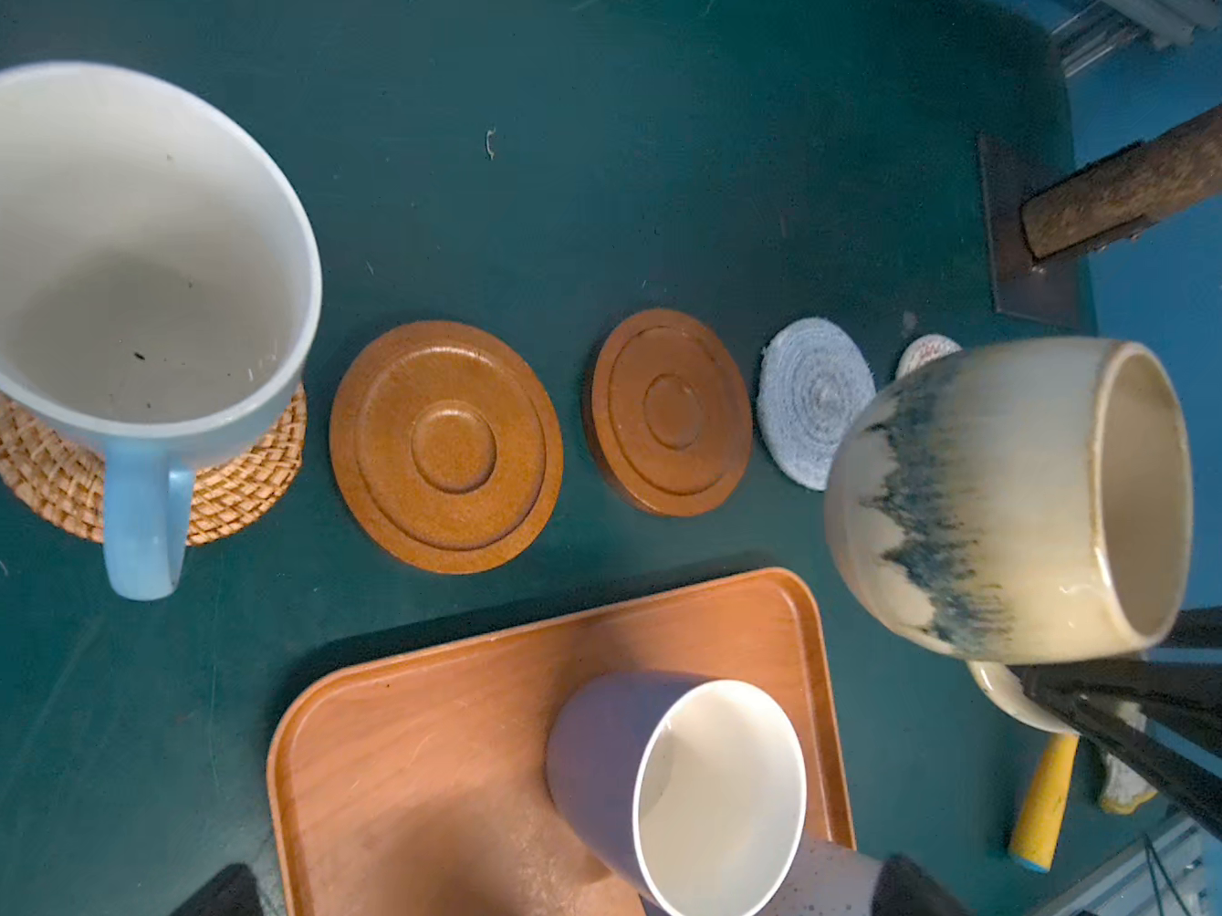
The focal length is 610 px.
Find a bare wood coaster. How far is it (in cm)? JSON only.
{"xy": [444, 419], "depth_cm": 27.6}
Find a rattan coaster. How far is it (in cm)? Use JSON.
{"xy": [49, 472], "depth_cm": 21.5}
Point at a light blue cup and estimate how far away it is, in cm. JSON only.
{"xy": [104, 236], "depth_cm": 17.6}
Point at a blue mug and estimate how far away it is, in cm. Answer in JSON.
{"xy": [676, 768], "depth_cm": 30.3}
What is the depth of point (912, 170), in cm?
45.3
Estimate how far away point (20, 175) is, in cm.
14.3
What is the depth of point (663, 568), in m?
0.333
